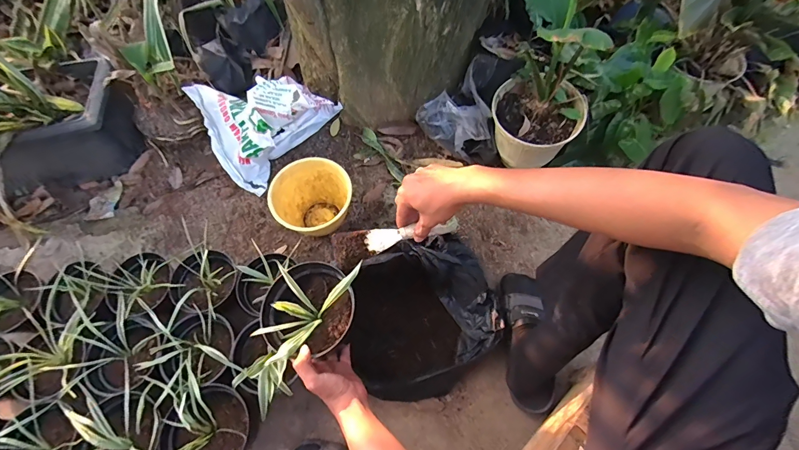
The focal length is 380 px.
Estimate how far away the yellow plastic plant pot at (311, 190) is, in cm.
84.8
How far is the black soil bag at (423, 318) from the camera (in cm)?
75.5
